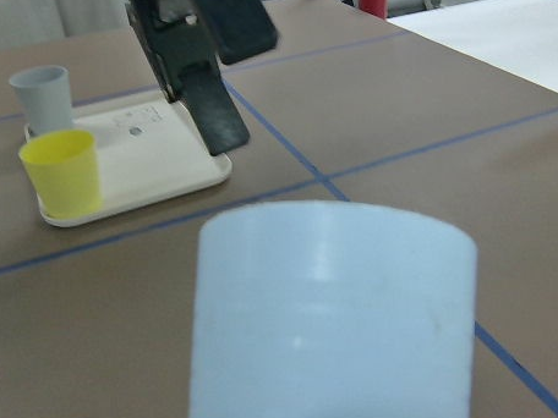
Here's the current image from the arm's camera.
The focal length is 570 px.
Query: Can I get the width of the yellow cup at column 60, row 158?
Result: Approximately 6.6cm
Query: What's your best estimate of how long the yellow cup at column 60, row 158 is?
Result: Approximately 9.6cm
